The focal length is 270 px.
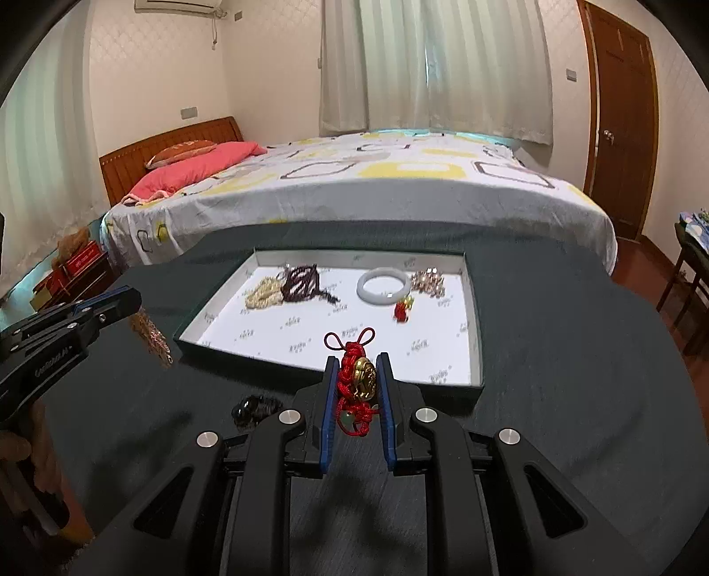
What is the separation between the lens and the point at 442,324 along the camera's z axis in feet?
0.961

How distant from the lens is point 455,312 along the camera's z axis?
30.6 centimetres

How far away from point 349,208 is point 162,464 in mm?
583

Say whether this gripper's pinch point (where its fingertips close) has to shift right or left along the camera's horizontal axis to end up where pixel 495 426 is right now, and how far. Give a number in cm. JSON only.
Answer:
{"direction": "right", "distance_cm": 11.6}

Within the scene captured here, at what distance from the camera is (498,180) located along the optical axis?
51.1 cm

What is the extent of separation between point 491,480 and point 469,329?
235 millimetres

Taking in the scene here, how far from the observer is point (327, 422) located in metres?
0.076

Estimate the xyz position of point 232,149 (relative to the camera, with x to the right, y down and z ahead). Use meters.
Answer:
(-0.774, -0.910, 1.374)

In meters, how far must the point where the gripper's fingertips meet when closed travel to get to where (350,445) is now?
0.108

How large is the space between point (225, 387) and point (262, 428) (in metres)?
0.222

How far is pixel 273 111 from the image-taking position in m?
1.784

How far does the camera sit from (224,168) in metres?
1.284

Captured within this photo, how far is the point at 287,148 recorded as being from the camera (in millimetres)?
1571

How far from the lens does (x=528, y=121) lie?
1.277 m

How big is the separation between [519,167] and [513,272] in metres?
0.580

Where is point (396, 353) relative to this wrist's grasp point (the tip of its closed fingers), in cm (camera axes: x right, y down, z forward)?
(3.8, 2.0, 14.0)

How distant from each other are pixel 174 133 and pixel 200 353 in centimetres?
197.9

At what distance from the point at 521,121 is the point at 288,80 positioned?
175.5cm

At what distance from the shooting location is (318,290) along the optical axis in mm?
359

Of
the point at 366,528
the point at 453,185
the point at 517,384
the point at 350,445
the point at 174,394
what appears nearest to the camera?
the point at 366,528

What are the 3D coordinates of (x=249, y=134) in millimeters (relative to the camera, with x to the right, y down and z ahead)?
(-955, -1429, 1948)

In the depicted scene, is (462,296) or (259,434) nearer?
(259,434)

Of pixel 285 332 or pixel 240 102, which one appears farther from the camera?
pixel 240 102

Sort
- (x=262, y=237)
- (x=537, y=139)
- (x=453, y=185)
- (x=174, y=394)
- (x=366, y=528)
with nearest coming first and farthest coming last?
(x=366, y=528) < (x=174, y=394) < (x=453, y=185) < (x=262, y=237) < (x=537, y=139)

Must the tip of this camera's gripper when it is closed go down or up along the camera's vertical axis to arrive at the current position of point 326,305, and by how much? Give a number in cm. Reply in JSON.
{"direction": "up", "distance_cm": 2.5}

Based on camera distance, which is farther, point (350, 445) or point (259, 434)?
point (350, 445)

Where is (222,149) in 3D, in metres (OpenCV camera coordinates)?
(-0.838, -0.914, 1.344)
